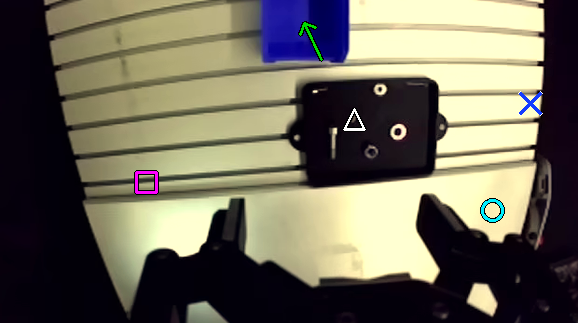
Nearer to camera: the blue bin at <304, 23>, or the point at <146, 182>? Depth-wise, of the blue bin at <304, 23> and the point at <146, 182>, the nearer is the blue bin at <304, 23>.
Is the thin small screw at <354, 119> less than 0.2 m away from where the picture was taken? no
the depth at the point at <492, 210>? The point at <492, 210> appears at a camera distance of 0.564 m.
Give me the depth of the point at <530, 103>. The distance from the camera to the point at <530, 103> comes out to 0.507 m.
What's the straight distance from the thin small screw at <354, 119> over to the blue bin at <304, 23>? The blue bin at <304, 23> lies at a distance from the thin small screw at <354, 119> of about 0.152 m.
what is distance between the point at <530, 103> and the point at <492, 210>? The straight-line distance between the point at <530, 103> and the point at <492, 210> is 0.201 m.
